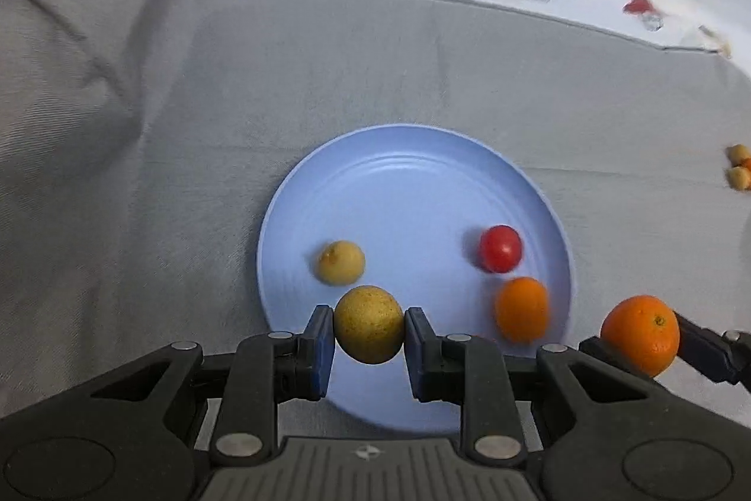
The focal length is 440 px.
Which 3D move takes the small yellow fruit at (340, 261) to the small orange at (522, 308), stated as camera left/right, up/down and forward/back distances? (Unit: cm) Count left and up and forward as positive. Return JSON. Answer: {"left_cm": -10.4, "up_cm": -2.8, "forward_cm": -0.4}
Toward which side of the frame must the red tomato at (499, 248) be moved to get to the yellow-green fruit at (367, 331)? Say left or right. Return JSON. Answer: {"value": "left"}
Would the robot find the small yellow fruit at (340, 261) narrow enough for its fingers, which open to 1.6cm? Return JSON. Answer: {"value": false}
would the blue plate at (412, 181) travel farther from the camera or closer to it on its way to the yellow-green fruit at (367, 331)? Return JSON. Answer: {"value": "closer"}
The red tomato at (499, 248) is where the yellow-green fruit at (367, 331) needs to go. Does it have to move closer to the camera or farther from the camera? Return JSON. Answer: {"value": "farther"}
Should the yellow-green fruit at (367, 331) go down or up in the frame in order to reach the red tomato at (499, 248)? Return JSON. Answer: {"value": "up"}
